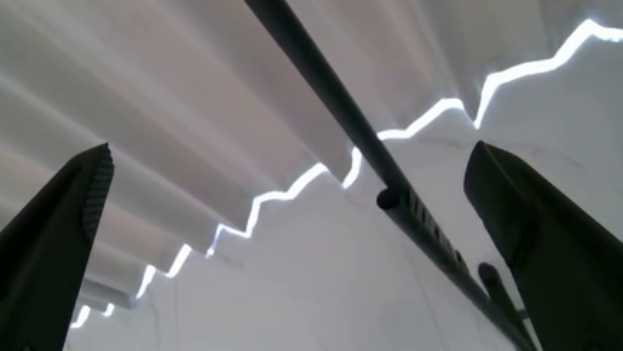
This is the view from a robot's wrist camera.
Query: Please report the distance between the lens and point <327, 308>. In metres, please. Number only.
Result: 1.24
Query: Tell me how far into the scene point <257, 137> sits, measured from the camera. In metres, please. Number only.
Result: 1.26
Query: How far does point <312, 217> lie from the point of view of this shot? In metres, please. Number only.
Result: 1.41
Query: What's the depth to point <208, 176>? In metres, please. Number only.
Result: 1.32
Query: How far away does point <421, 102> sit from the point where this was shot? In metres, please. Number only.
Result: 1.30
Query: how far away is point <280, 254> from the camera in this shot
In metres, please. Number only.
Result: 1.40
